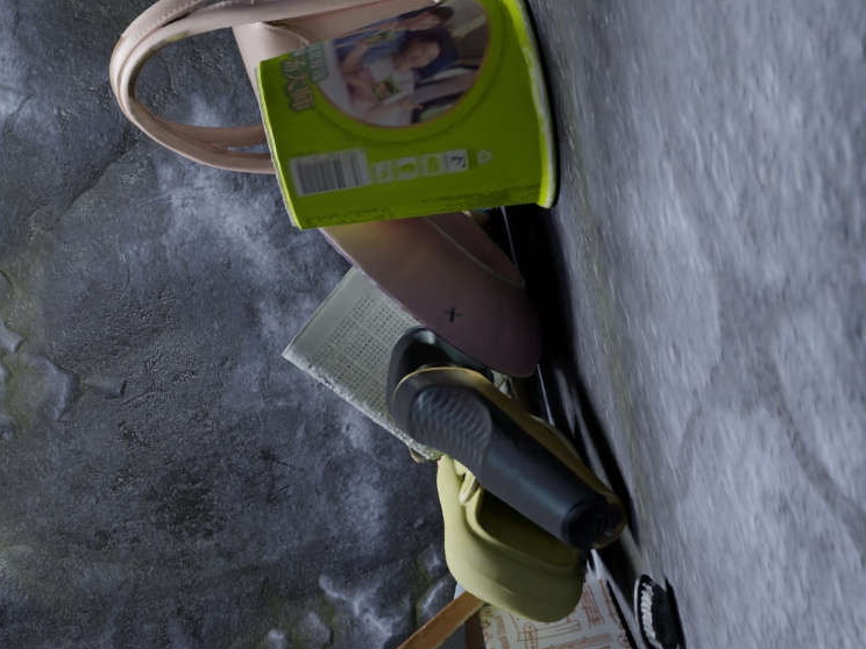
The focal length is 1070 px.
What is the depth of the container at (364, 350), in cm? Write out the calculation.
Endpoints: (288, 344), (438, 455)
Actual size ≈ 11.7 cm
Size in the image = √((438 − 288)² + (455 − 344)²) = 187 px
Distance from the camera = focal length × actual size / size in the image = 1070 × 11.7 / 187 = 66.9 cm
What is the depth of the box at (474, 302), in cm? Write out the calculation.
Endpoints: (489, 214), (490, 368)
Actual size ≈ 10.8 cm
Size in the image = √((490 − 489)² + (368 − 214)²) = 154 px
Distance from the camera = focal length × actual size / size in the image = 1070 × 10.8 / 154 = 75.0 cm
